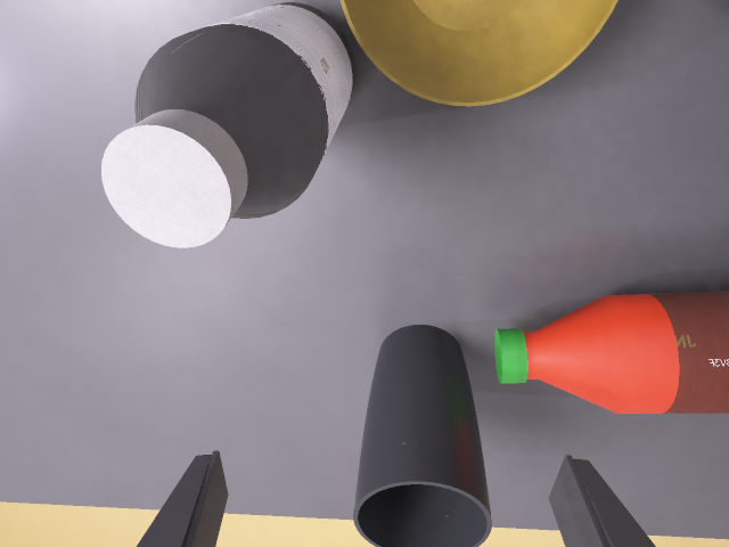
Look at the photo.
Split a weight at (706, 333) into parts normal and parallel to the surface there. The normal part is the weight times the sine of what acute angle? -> 32 degrees
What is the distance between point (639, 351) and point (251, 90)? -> 8 inches
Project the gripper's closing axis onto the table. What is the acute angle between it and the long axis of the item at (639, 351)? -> 8 degrees
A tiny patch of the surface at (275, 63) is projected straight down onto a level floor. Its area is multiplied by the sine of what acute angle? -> 28 degrees
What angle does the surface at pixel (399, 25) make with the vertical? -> 44 degrees
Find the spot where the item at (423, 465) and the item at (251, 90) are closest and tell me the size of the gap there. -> 5 inches
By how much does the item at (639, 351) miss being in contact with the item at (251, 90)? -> 5 inches
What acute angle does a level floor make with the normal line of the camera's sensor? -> 57 degrees
